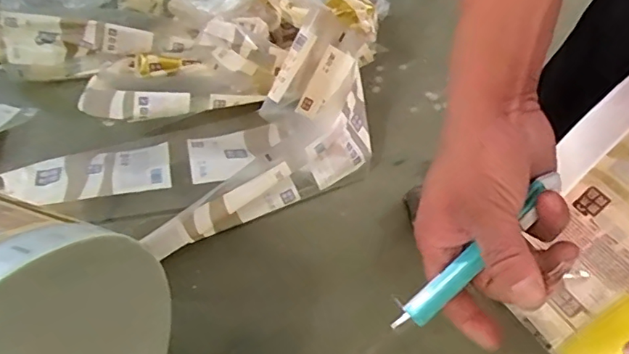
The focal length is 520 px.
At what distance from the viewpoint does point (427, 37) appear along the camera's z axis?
38.81 inches

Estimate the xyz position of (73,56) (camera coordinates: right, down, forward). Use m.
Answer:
(-0.416, -0.208, 0.905)

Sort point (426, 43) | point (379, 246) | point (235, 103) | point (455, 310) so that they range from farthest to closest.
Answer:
point (426, 43), point (235, 103), point (379, 246), point (455, 310)

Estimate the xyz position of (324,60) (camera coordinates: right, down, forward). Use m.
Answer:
(0.016, -0.179, 0.806)

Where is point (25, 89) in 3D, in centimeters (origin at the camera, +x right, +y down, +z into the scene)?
(-49.7, -15.0, 89.8)

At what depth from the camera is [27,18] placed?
2.754 ft

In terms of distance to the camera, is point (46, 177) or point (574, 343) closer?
point (574, 343)

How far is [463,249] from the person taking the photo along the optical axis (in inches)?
12.57

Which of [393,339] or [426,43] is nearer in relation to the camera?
[393,339]

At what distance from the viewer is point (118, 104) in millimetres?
781

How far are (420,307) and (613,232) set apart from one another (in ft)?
0.652

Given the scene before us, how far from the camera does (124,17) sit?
91.0cm

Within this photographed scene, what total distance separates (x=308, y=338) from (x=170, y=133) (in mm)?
407

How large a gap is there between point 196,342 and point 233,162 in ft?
0.900

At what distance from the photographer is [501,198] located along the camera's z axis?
0.961 ft

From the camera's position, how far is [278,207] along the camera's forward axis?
30.57 inches

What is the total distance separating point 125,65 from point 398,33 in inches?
19.47

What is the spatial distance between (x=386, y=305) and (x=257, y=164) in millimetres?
260

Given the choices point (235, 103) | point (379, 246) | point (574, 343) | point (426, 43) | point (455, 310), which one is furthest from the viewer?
point (426, 43)

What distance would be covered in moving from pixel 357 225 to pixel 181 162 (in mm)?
291

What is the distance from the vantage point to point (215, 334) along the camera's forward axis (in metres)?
0.683

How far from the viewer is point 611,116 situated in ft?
1.377

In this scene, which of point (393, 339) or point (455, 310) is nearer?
point (455, 310)
